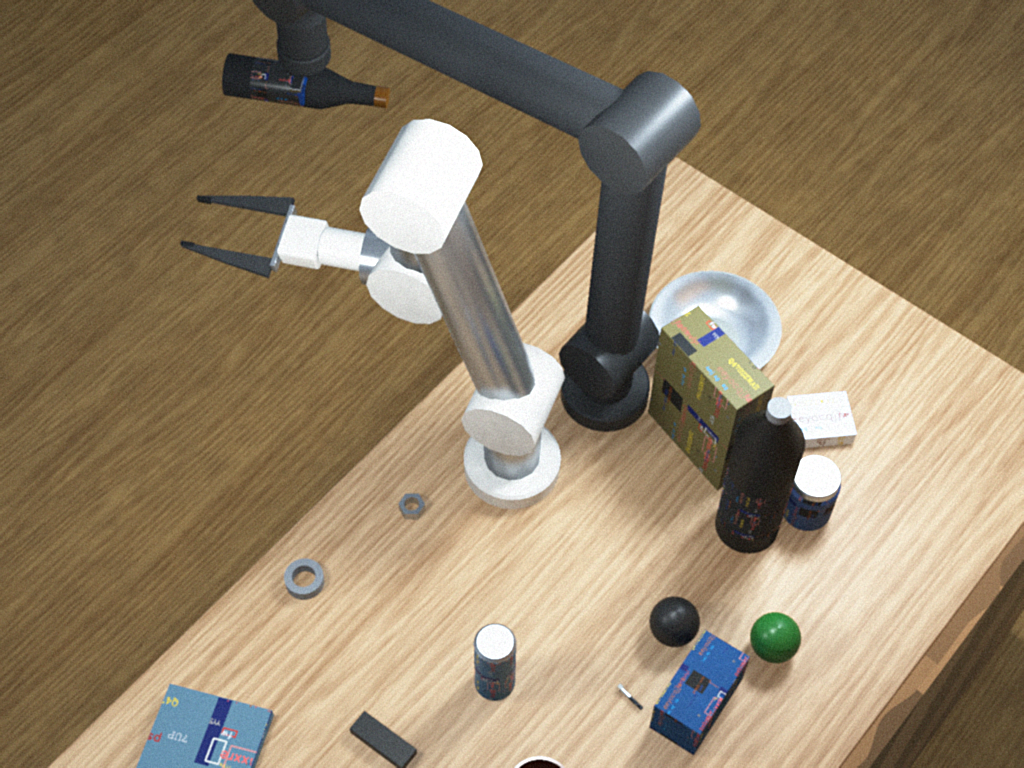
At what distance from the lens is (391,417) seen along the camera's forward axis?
316.0 cm

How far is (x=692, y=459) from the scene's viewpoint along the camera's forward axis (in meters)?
2.321

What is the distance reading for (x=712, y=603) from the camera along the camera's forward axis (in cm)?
221.2

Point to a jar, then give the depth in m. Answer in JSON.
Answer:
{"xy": [813, 494], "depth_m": 2.191}

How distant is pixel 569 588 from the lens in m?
2.222

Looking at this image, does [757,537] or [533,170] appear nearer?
[757,537]

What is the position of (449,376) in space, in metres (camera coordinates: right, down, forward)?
(-0.091, -0.011, 2.401)

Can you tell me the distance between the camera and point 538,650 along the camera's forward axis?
2.173 meters

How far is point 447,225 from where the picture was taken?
1.823 meters

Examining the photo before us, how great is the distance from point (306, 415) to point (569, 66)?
138.7 centimetres

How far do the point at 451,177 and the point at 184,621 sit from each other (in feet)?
4.537

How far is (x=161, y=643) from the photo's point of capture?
290.6 centimetres

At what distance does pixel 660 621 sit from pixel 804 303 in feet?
1.975

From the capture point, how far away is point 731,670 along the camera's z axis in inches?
81.89

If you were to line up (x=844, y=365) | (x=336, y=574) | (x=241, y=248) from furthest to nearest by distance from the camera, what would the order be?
(x=241, y=248), (x=844, y=365), (x=336, y=574)

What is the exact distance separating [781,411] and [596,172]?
376 millimetres

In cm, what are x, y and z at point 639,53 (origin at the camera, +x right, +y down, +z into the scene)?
(28.5, -73.8, 367.3)

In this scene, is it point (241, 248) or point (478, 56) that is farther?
point (241, 248)
